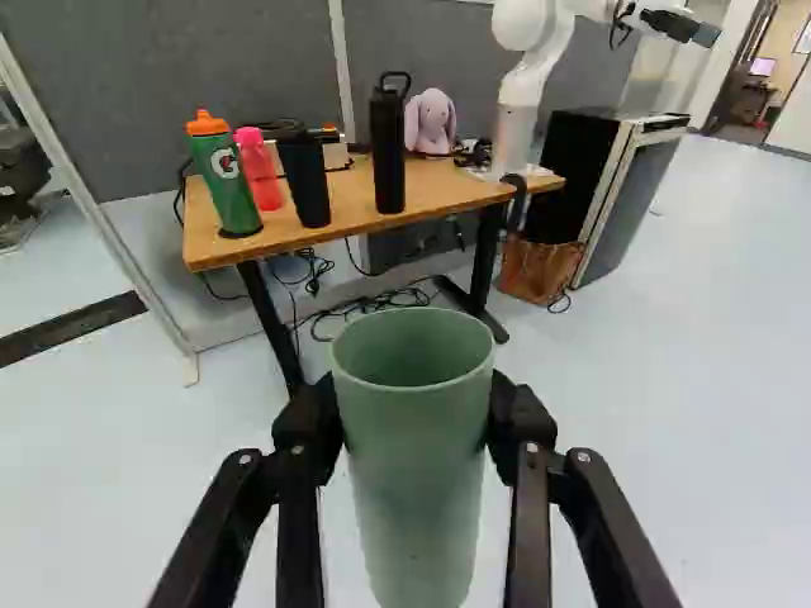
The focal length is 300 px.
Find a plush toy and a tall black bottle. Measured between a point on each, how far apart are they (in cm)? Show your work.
Plush toy: pixel (430, 123), depth ≈ 105.8 cm
Tall black bottle: pixel (388, 150), depth ≈ 67.2 cm
Offset across the image ≈ 32.8 cm
Depth offset = 105.8 − 67.2 = 38.6 cm
Total distance = √(offset across the image² + depth offset²) = √(32.8² + 38.6²) = 50.7 cm
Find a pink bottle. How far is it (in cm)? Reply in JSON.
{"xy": [260, 171], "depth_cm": 70.1}
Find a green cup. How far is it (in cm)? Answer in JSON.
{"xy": [417, 487], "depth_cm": 12.2}
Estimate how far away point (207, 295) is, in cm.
124.1
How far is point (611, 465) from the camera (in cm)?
100.3
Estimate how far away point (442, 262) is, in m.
1.775
